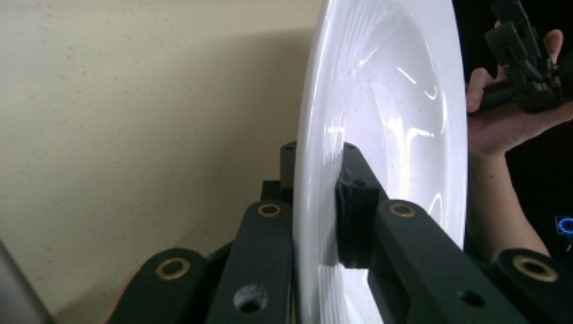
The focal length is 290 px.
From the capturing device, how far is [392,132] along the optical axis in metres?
0.185

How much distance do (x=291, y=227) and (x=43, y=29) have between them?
76mm

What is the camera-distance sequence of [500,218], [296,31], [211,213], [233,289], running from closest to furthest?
[233,289] < [211,213] < [296,31] < [500,218]

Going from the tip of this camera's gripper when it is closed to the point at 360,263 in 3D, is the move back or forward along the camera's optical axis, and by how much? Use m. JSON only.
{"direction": "back", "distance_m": 0.031}

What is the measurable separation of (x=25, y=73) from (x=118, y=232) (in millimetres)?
43

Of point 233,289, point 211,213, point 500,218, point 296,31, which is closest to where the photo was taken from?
point 233,289

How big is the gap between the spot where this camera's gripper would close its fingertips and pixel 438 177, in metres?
0.114

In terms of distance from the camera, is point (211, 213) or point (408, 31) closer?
point (211, 213)

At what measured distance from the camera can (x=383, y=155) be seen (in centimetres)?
18.2

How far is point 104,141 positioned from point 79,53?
23 mm

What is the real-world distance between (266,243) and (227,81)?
0.070m

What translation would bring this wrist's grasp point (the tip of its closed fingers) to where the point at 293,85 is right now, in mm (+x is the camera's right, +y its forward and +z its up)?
(-6, 32, 39)

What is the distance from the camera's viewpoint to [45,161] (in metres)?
0.067

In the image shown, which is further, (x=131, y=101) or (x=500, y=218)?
(x=500, y=218)

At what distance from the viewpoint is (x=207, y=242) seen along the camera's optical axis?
0.098 m

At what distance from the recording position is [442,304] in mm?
47

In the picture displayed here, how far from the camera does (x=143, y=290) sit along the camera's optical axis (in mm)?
52

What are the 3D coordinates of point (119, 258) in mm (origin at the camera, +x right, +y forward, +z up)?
(-44, 77, -25)

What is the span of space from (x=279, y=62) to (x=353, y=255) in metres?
0.094

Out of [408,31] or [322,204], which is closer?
[322,204]

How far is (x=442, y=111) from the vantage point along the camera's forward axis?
7.43 inches

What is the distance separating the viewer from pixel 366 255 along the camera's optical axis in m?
0.080

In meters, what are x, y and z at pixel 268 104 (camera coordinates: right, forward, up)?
(-0.008, 0.128, 0.025)

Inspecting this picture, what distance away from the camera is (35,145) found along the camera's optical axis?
6.7cm

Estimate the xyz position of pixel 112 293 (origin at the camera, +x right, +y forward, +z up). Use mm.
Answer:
(-45, 75, -34)

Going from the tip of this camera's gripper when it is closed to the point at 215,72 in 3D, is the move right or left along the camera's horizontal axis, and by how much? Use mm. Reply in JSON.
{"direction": "left", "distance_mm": 36}

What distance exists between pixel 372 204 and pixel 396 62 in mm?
129
